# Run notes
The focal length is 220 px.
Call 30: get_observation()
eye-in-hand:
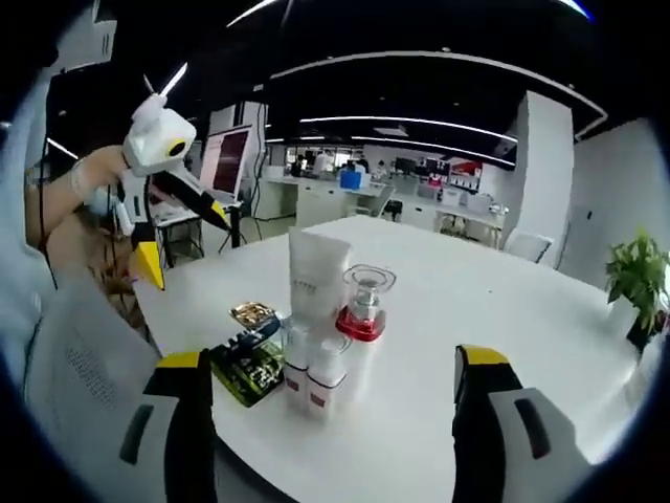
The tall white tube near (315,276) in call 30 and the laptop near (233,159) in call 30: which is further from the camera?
the laptop
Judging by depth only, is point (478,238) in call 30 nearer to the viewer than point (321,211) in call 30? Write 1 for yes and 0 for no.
0
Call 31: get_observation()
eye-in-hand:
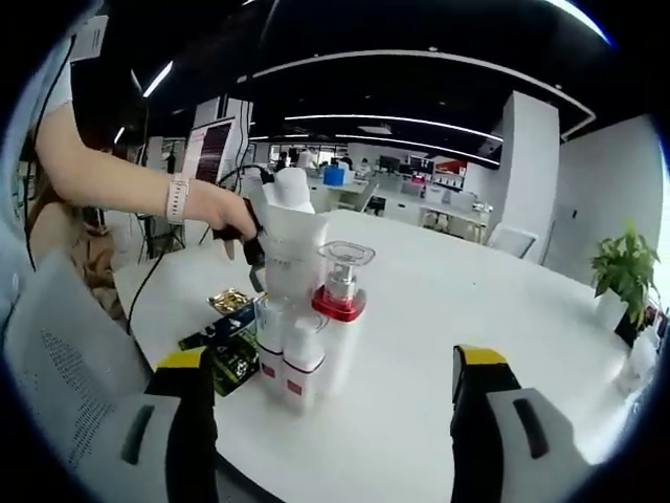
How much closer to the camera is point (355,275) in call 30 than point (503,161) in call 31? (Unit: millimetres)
1831 millimeters
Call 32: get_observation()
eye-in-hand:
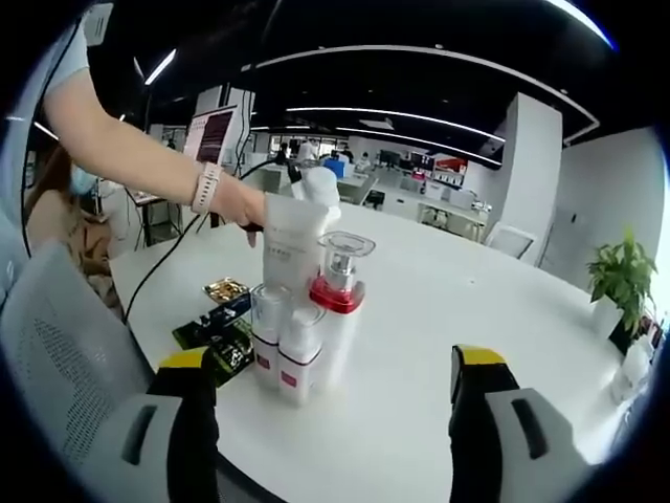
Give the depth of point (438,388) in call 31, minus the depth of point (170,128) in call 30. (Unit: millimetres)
57 millimeters
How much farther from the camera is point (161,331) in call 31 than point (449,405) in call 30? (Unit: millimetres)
35 millimeters
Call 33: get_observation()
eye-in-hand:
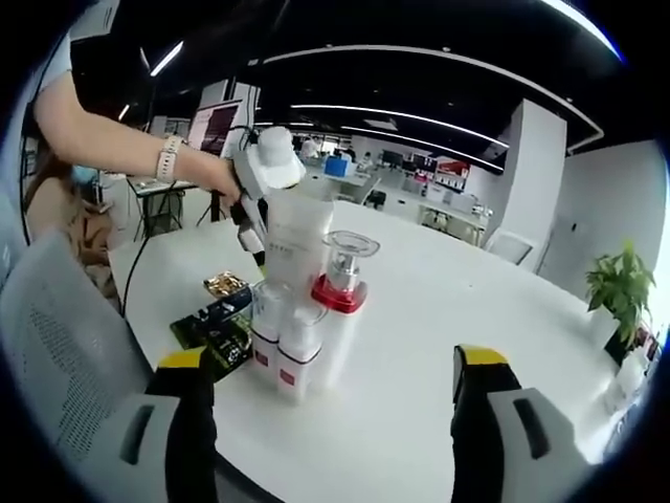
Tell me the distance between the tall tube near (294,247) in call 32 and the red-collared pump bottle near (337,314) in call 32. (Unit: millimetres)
60 millimeters
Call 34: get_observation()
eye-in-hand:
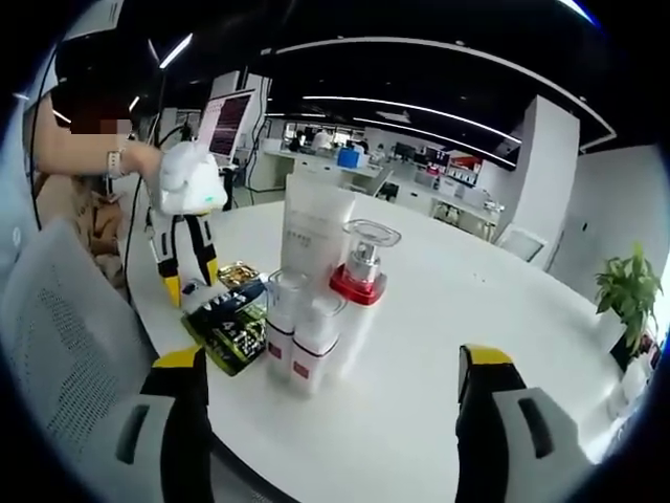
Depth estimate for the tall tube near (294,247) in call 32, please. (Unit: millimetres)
168 millimeters
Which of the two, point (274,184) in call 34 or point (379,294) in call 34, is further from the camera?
point (274,184) in call 34
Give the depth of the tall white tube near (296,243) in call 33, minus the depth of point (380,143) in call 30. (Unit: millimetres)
-4851 millimeters
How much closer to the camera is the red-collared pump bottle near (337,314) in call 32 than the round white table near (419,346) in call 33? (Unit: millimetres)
133 millimeters
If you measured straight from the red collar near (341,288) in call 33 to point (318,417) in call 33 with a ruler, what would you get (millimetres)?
136 millimeters
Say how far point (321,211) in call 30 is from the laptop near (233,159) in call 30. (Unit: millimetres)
2402 millimeters
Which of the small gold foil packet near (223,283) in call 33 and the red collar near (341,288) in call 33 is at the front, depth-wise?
the red collar
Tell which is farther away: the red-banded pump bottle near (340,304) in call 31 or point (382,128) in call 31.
point (382,128) in call 31
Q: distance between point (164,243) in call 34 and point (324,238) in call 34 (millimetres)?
194 millimeters
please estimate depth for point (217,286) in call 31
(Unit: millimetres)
370 millimeters
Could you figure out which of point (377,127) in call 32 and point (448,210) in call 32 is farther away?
point (377,127) in call 32
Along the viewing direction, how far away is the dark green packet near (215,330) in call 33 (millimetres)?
236 millimeters
